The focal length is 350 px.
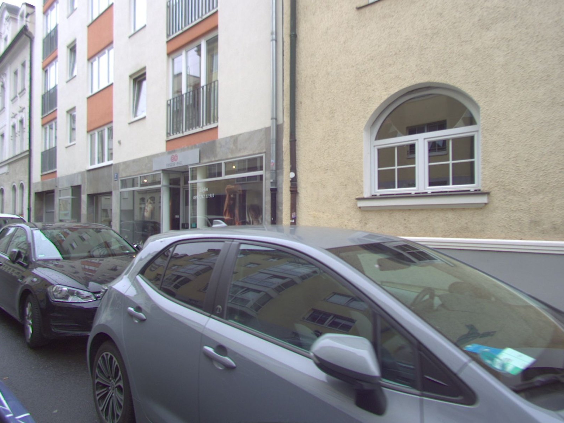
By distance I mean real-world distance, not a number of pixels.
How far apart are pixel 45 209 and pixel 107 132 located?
8607mm

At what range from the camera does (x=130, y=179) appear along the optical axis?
11737mm

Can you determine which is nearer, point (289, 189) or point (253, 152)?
point (289, 189)

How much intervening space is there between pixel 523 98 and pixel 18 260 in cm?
668

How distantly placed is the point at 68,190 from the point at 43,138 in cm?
348

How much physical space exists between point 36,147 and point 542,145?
20578 mm

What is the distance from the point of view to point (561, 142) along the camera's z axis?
4.20 meters

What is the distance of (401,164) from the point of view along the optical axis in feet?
18.7

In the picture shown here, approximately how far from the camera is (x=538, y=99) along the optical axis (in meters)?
4.35

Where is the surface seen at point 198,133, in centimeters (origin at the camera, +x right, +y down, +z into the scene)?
(-209, -189, 877)

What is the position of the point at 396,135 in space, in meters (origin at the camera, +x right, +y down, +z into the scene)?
(1.83, -1.18, 5.69)

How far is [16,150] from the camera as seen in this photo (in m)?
20.7

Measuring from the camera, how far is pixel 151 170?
33.3 ft

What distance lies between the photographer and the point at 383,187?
231 inches

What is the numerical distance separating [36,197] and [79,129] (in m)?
6.30

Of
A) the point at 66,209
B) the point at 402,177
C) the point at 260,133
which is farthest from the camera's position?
the point at 66,209

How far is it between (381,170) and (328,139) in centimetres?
106

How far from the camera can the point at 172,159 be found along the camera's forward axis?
9.43 meters

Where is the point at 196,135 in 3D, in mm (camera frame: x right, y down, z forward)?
(-2129, -1843, 8762)

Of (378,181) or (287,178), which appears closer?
(378,181)

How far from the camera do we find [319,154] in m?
6.39

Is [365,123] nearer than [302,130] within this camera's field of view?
Yes

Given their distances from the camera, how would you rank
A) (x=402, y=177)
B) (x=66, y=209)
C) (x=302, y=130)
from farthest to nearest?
(x=66, y=209) → (x=302, y=130) → (x=402, y=177)
